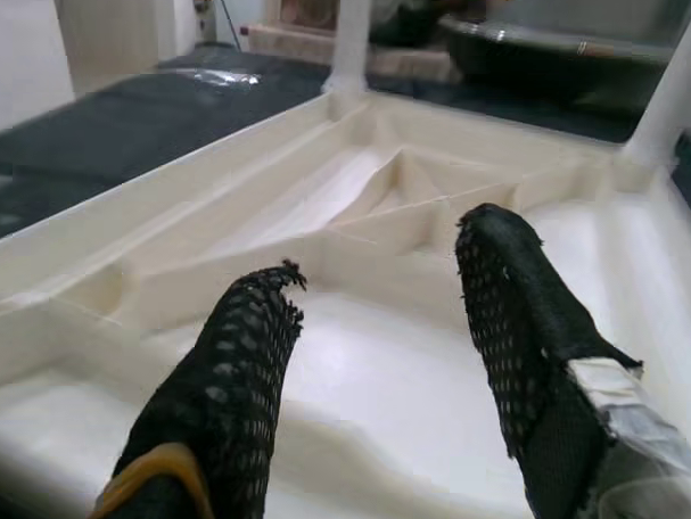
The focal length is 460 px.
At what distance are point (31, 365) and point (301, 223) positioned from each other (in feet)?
0.505

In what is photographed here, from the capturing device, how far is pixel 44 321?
16.1 cm

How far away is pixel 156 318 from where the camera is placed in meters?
0.183

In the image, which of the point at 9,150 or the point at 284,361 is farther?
the point at 9,150

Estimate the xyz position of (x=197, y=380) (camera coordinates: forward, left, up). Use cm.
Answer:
(6.3, 2.0, -1.7)

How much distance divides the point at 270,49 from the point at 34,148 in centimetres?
73.0

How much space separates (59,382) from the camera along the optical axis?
16.1 centimetres

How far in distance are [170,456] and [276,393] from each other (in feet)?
0.077

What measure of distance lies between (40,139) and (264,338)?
0.424 meters

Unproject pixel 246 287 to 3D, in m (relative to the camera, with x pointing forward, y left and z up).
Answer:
(0.085, 0.018, -0.005)

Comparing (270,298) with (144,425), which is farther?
(270,298)

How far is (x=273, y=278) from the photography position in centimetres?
9.0

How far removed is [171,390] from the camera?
2.45 inches

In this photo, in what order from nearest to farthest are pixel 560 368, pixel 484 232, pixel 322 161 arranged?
pixel 560 368
pixel 484 232
pixel 322 161

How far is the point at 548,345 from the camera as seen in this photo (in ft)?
0.201

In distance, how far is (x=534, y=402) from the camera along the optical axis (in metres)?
0.064

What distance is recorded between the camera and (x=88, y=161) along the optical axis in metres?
0.367

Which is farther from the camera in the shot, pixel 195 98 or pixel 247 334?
pixel 195 98

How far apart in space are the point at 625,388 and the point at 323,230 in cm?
16.6

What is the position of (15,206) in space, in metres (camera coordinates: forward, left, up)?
(0.297, 0.217, 0.035)

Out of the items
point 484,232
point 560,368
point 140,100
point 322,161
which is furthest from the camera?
point 140,100

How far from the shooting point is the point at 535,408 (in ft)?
0.211

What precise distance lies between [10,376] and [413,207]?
184mm
